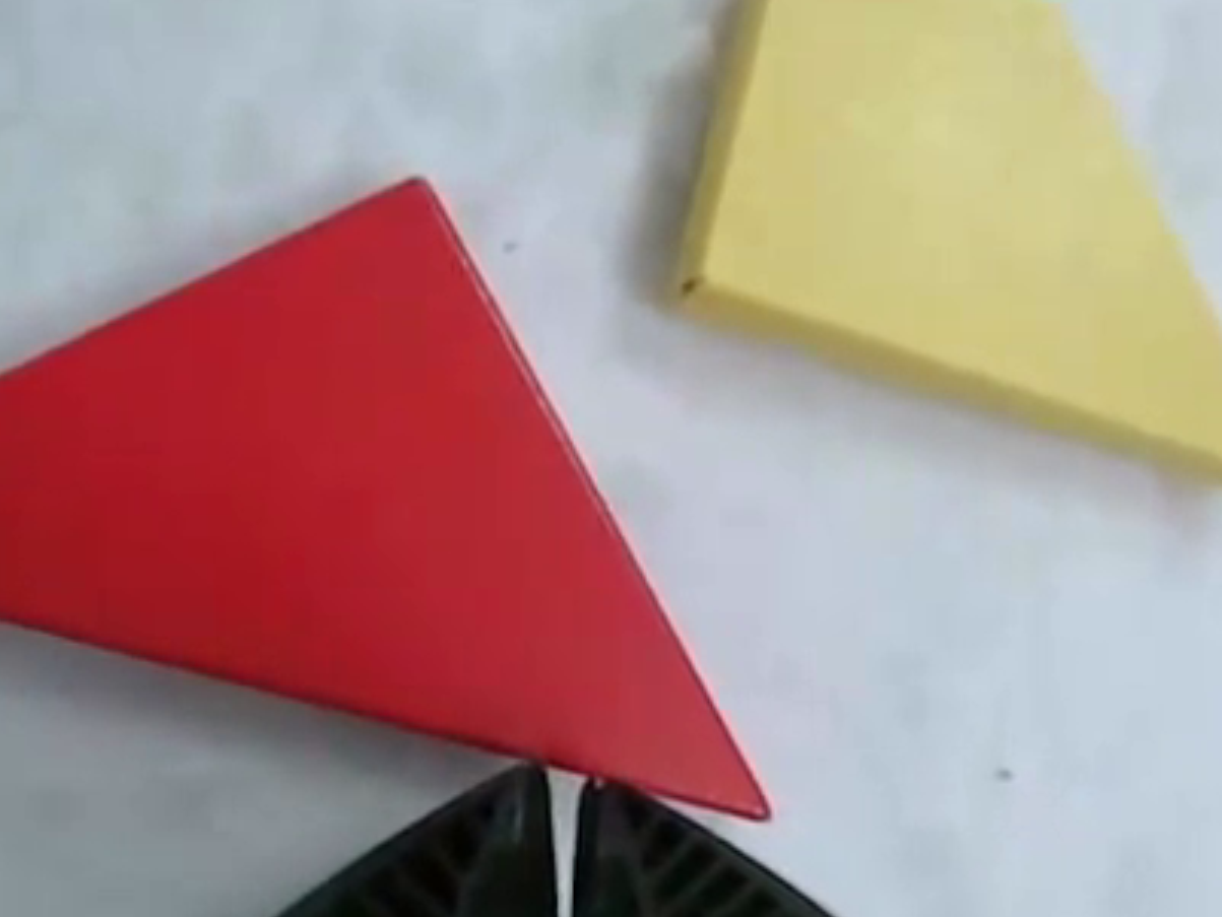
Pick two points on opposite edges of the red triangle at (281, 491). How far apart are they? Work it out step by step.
Real span ≈ 4.5 cm
Edges: (231, 680), (359, 203)
Span in pixels = √((359 - 231)² + (680 - 203)²) = 494 px
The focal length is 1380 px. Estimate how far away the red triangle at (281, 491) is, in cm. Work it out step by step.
Depth = focal length × real span / span in pixels = 1380 × 4.5 / 494 = 12.6 cm
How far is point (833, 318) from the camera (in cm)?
13.5
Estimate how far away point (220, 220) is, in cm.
13.3
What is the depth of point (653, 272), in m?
0.142
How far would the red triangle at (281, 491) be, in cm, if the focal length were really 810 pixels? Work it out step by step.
Depth = focal length × real span / span in pixels = 810 × 4.5 / 494 = 7.4 cm
